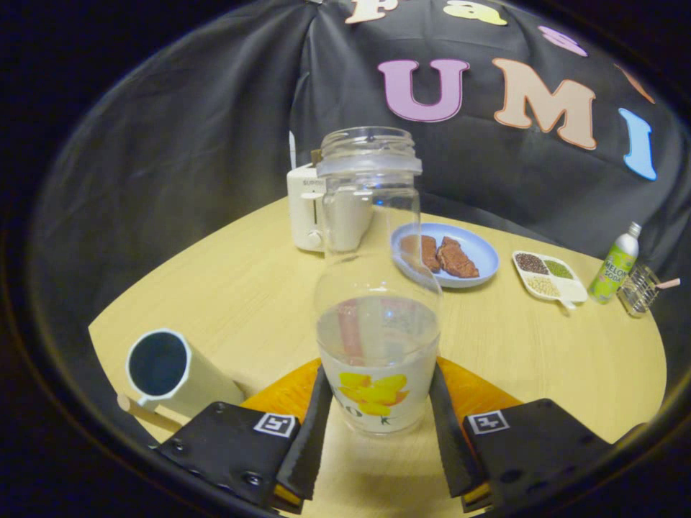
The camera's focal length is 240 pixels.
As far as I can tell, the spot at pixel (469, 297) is 0.32 metres from the camera.
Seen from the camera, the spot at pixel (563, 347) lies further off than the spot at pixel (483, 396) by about 0.13 metres.
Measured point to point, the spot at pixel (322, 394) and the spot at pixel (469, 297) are 0.30 metres apart.
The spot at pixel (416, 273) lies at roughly 0.09 metres from the camera.
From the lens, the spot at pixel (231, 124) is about 0.62 metres away.
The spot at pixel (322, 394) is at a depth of 0.10 metres.
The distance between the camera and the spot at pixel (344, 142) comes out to 0.08 metres.
